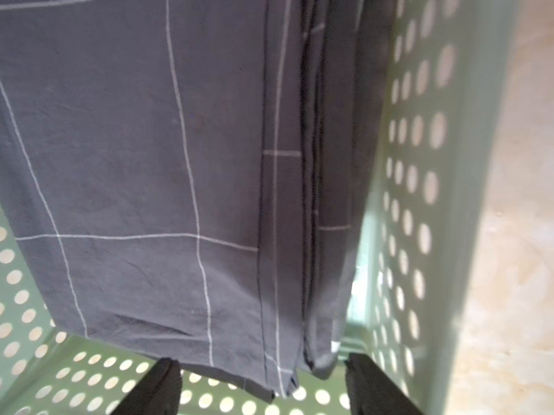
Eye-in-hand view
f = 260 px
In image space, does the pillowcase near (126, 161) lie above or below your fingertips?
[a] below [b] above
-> [b] above
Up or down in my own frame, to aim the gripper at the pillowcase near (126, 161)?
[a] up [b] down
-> [a] up
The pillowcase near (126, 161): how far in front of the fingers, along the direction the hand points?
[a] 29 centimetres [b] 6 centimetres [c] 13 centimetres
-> [b] 6 centimetres
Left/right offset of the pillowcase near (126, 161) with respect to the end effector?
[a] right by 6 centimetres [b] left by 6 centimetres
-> [b] left by 6 centimetres
